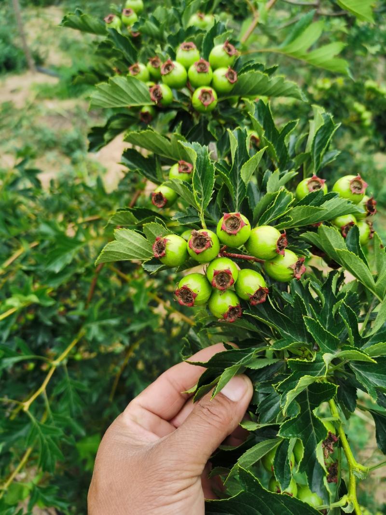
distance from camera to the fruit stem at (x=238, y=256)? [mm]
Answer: 252 mm
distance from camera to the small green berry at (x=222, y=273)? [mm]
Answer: 238 mm
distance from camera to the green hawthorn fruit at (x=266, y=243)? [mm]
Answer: 239 mm
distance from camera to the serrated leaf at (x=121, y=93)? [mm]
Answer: 298 mm
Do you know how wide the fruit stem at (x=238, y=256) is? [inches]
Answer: 0.1 in
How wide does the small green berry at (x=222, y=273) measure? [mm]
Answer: 15 mm
